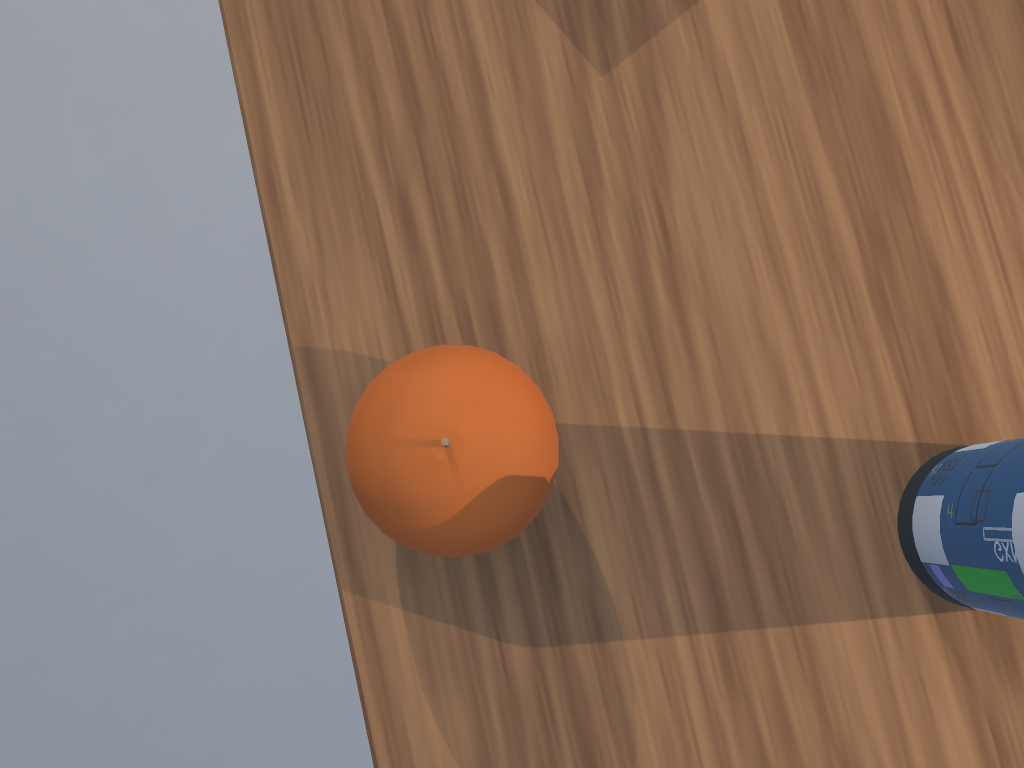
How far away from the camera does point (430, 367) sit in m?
0.336

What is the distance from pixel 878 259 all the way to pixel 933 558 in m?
0.124

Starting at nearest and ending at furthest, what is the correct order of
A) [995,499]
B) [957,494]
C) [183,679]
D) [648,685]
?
[995,499] → [957,494] → [648,685] → [183,679]

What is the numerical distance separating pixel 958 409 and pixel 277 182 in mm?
295

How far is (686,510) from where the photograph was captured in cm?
39.2

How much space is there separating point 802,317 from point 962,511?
10.3cm

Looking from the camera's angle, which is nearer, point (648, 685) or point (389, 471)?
point (389, 471)

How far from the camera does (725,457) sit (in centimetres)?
39.5

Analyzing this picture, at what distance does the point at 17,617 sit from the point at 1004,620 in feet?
4.170

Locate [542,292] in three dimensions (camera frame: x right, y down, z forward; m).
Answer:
(0.013, -0.038, 0.403)

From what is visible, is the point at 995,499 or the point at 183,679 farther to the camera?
the point at 183,679

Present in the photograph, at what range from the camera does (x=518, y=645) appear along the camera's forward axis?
38.5 cm

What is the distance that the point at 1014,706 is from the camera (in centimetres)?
38.3

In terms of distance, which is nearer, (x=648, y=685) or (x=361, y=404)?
(x=361, y=404)

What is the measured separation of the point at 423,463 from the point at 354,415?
0.124 ft

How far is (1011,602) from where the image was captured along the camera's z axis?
1.058 feet

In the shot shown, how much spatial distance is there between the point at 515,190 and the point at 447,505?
14.9 cm

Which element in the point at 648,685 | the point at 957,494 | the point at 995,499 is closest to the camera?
the point at 995,499

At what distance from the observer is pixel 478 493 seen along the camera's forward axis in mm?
325

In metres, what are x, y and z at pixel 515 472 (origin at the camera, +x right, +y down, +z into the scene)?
(0.001, 0.030, 0.329)

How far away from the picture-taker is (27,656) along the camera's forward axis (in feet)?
4.256

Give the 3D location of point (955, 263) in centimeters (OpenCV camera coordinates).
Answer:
(18.4, -5.0, 40.5)

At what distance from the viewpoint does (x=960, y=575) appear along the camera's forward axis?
1.136ft
